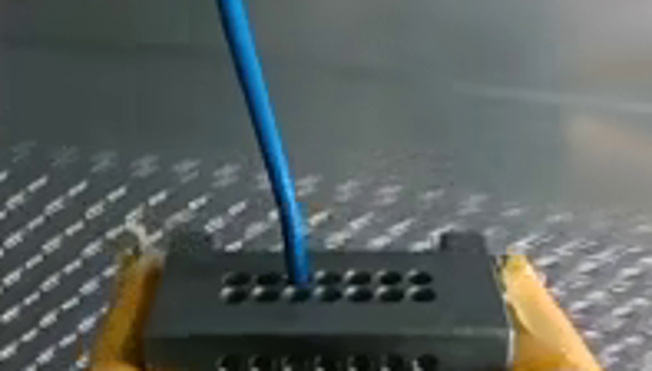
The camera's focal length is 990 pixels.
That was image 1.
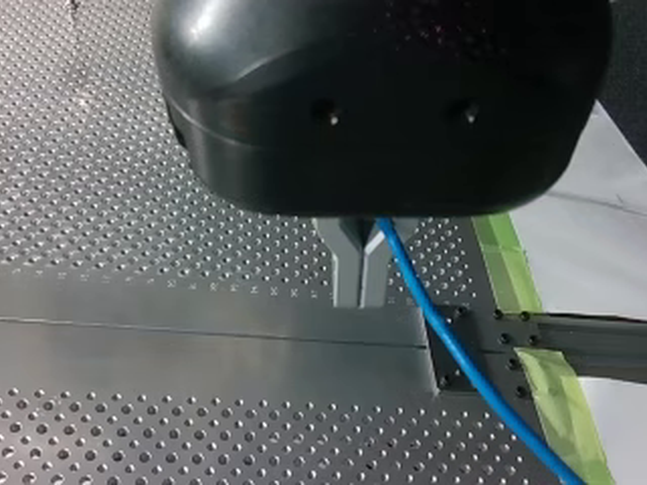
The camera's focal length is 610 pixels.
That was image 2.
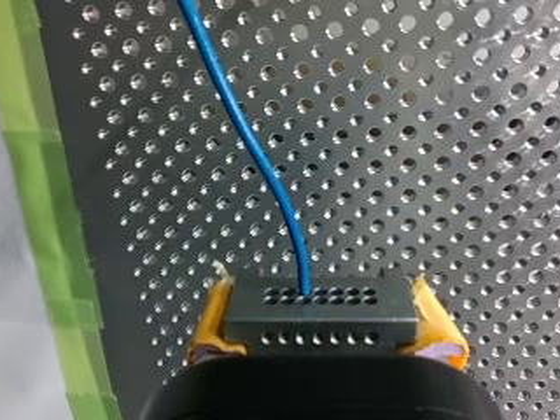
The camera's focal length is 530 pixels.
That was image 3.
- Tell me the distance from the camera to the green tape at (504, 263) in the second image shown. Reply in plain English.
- It's about 689 mm away.
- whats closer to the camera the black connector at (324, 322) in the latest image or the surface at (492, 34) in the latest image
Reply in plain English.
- The black connector at (324, 322) in the latest image is in front.
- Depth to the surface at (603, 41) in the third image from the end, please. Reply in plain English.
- The surface at (603, 41) in the third image from the end sits about 448 mm away.
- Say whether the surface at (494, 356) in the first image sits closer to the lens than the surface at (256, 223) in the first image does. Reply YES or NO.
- YES
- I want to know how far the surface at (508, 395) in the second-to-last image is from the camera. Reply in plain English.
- 569 mm, roughly.
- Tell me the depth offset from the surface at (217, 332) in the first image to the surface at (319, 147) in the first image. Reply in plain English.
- Around 364 mm, I think.
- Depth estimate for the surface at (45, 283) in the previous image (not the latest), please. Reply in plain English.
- Its depth is about 563 mm.
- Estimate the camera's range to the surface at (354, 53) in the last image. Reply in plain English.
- Its depth is about 299 mm.
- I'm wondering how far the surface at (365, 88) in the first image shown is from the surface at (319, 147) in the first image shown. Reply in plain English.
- I get 36 mm.
